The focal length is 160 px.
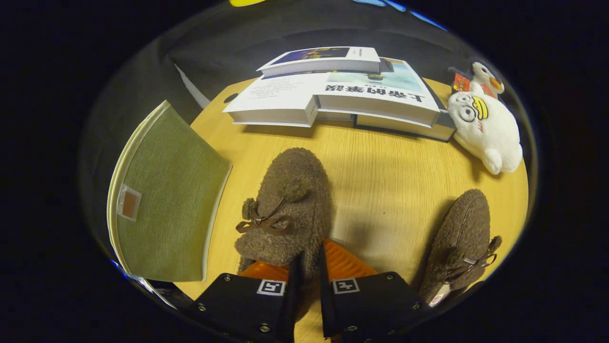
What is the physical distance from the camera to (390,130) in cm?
21.8

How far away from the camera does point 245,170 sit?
9.82 inches

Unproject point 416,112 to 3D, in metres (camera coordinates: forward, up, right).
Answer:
(0.145, 0.094, 0.133)

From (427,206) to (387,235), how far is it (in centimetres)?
6.9

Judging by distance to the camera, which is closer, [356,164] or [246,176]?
[356,164]

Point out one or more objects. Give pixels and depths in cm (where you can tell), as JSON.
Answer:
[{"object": "wooden table", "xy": [390, 176], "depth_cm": 18.7}, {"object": "green fabric storage box", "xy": [166, 200]}, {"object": "white plush toy", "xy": [485, 128]}, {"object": "fuzzy brown slipper", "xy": [285, 205], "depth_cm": 12.9}]

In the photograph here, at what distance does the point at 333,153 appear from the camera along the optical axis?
225 mm

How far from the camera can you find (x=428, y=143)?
0.629ft

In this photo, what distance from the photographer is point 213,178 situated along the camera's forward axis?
0.219m

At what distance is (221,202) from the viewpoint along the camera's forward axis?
230 millimetres

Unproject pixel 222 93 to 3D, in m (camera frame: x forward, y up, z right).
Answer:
(0.510, 0.425, -0.380)

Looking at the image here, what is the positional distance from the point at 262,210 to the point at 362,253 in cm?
12.2

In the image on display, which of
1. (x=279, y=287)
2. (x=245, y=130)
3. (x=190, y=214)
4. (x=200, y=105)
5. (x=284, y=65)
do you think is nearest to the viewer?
(x=279, y=287)

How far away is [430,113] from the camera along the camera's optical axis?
13.4cm

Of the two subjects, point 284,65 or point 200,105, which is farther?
point 200,105

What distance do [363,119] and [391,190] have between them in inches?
4.90

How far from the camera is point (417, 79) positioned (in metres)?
0.163

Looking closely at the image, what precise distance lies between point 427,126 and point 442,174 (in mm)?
80
